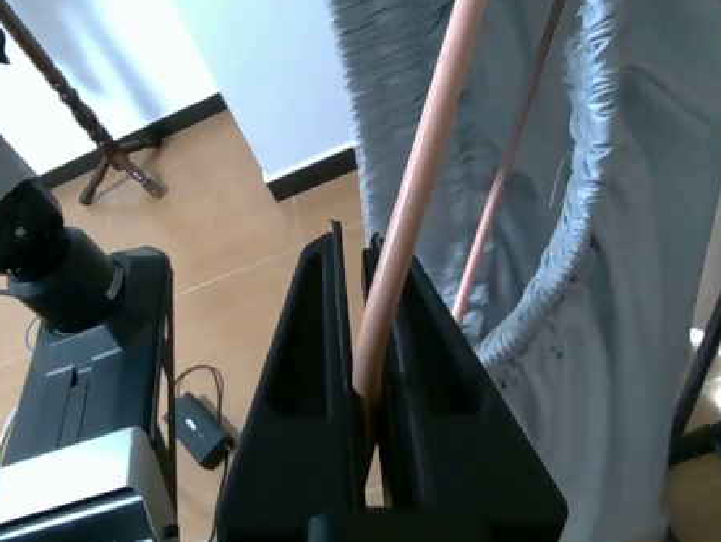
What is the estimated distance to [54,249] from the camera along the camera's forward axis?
43.3 centimetres

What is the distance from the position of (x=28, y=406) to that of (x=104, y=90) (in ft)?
6.924

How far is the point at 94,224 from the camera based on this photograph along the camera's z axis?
7.076 feet

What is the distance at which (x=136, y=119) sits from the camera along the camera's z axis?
2.305m

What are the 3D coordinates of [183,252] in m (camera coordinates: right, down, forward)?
(-0.630, -0.066, 1.829)

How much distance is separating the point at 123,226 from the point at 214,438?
1205 mm

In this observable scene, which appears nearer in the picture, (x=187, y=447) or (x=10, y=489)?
(x=10, y=489)

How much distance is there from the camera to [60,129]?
2.186 metres

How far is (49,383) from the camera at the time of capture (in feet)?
1.495

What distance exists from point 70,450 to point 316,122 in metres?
1.428

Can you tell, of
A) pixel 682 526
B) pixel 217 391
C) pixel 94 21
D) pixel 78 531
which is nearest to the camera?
pixel 78 531

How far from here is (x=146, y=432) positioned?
40.3 centimetres

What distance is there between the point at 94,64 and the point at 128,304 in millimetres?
2039

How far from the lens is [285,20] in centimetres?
142.1

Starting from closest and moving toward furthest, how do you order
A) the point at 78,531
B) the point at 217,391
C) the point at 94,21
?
the point at 78,531
the point at 217,391
the point at 94,21

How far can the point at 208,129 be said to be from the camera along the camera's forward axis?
2322mm

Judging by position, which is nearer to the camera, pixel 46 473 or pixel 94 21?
pixel 46 473

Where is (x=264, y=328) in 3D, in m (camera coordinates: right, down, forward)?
(-0.274, 0.165, 1.485)

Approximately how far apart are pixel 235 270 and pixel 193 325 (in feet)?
0.736

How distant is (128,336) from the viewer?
466 millimetres

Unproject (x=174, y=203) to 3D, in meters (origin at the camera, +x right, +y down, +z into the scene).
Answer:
(-0.743, -0.268, 2.041)

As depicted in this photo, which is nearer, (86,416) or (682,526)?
(86,416)

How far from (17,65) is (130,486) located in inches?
87.23
